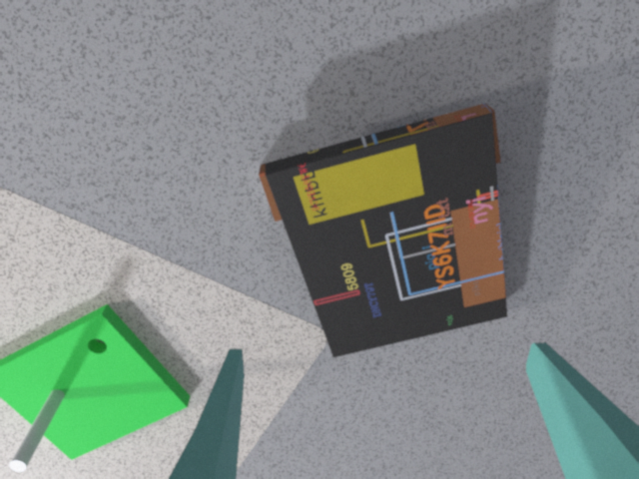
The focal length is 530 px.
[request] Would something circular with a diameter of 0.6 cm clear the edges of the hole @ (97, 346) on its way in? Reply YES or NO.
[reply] YES.
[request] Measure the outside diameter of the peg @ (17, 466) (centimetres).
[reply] 1.0 cm.
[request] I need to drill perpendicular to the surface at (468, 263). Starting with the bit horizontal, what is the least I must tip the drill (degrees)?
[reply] 82 degrees.
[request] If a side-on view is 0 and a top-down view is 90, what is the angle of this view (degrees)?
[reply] 62 degrees.
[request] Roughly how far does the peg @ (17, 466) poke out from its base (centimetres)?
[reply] 6.0 cm.
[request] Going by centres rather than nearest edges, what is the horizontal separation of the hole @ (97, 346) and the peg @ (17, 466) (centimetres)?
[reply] 5.5 cm.
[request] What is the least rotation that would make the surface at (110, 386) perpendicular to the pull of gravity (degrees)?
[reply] 0 degrees.
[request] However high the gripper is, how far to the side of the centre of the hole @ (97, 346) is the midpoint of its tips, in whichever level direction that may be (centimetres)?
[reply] 20.6 cm.
